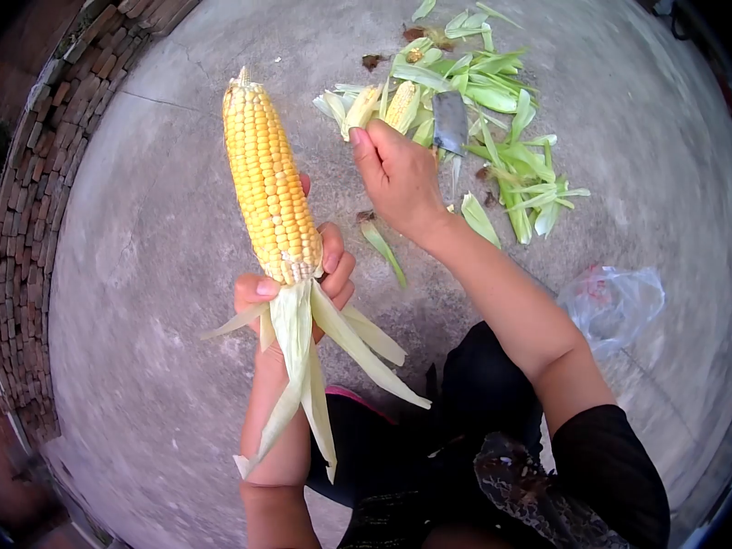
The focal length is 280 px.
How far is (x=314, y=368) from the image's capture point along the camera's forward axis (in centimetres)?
23.1

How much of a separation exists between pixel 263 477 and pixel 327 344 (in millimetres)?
436

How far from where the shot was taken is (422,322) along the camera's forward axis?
0.646 m

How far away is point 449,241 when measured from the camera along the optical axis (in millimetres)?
237

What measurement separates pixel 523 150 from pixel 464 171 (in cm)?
16.1

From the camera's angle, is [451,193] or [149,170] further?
[149,170]

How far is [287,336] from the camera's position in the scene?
0.191 metres

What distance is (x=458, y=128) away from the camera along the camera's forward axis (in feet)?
2.006

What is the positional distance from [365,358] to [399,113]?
57.5 cm

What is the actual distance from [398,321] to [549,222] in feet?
1.538

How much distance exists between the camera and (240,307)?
0.203 meters

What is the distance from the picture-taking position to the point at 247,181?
0.574 ft

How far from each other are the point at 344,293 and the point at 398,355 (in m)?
0.115

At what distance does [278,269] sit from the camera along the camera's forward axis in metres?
0.197

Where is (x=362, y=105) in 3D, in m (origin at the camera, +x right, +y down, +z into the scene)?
(-0.005, -0.407, 0.590)

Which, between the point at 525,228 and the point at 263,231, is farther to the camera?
the point at 525,228

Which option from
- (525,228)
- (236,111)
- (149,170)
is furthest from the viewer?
(149,170)

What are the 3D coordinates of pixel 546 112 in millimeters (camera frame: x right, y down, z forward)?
(548, -494, 620)

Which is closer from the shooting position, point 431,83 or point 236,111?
point 236,111

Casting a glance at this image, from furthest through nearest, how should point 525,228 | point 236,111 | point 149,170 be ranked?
point 149,170 → point 525,228 → point 236,111

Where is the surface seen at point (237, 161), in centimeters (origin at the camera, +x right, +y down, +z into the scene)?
(-8.9, -8.0, 17.2)

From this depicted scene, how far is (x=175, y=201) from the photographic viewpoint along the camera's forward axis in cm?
68.9

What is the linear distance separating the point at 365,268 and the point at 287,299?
453mm
